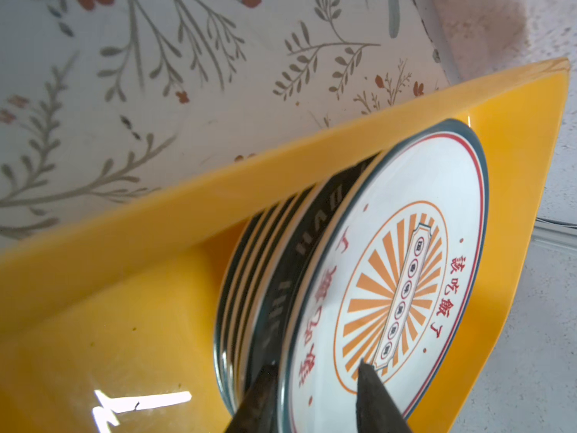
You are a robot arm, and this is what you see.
### Of the two sideways gaps around the top plate located at (x=382, y=300), is the gap to the left border the larger one?
A) yes
B) no
A) yes

### For a narrow frame that holds only half the photo, right or left, which half should go in so the part of the top plate located at (x=382, y=300) is included?
A) right
B) left
A) right

